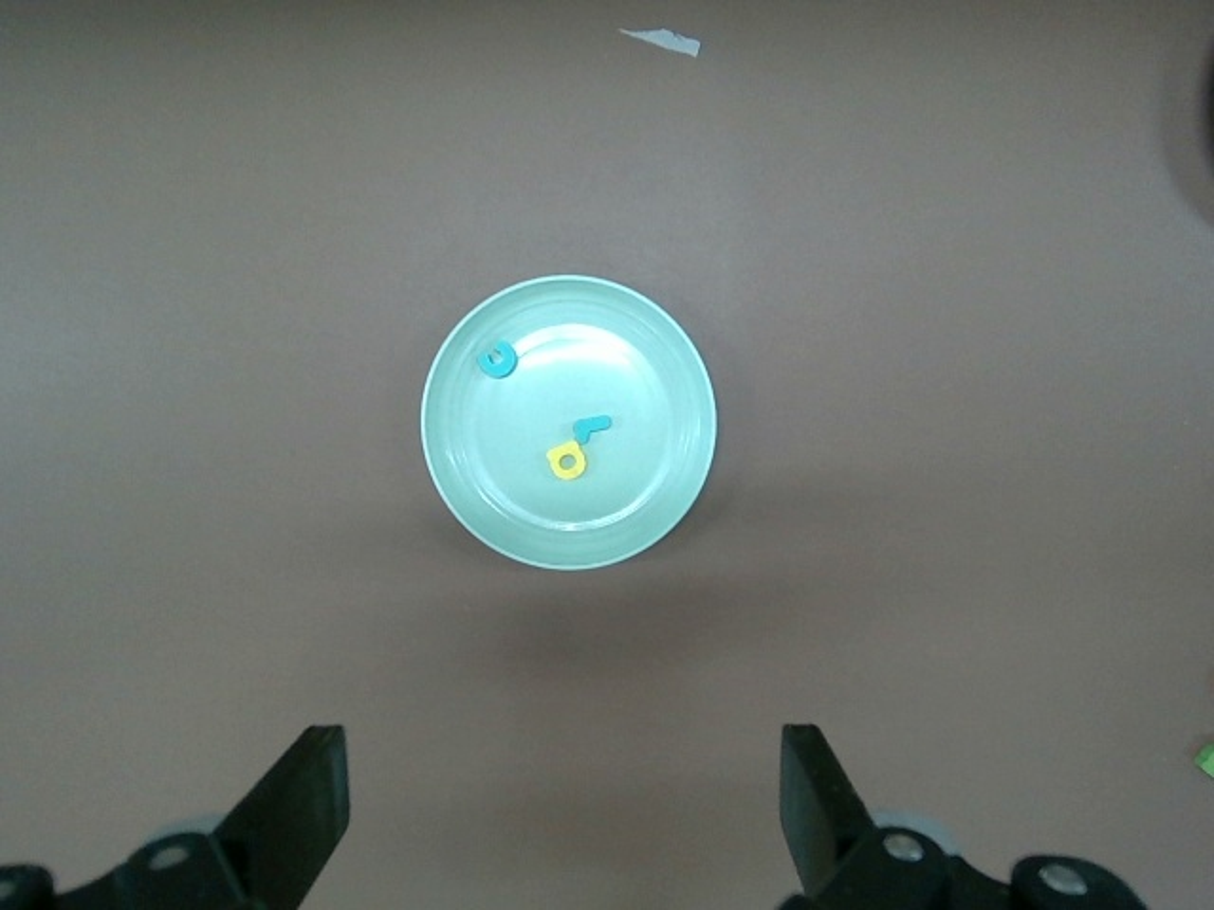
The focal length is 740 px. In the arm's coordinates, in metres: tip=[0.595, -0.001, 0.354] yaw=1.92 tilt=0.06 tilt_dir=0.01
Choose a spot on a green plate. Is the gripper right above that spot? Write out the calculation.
Green plate: pixel (600, 351)
Where the gripper would land: (609, 476)
Gap right in the image ≈ -0.005 m
Gap up in the image ≈ 0.087 m
Image right, in the arm's axes = (cos(yaw), sin(yaw)) = (cos(1.92), sin(1.92)) = (-0.342, 0.940)
Image up, in the arm's axes = (-sin(yaw), cos(yaw)) = (-0.940, -0.342)
Move = gap right × image right + gap up × image up = -0.005 × (-0.342, 0.940) + 0.087 × (-0.940, -0.342) = (-0.080, -0.034) m
New position = tip + move = (0.595, -0.001) + (-0.080, -0.034) = (0.515, -0.035) m
Distance to move = √((-0.080)² + (-0.034)²) = 0.087 m
Lined up (within 0.02 m)? 0.087 ≥ 0.02, so no
